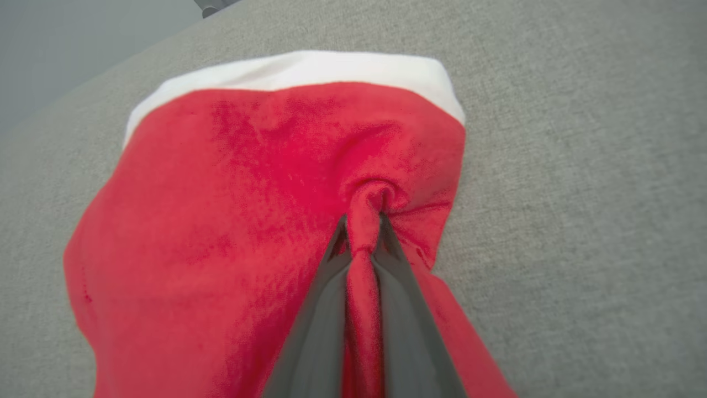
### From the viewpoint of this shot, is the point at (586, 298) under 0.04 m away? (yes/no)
No

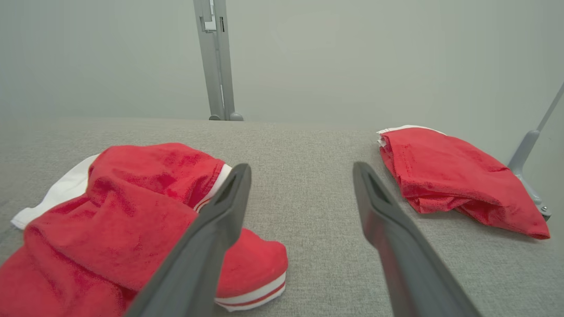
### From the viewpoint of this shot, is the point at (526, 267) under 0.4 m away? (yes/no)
Yes

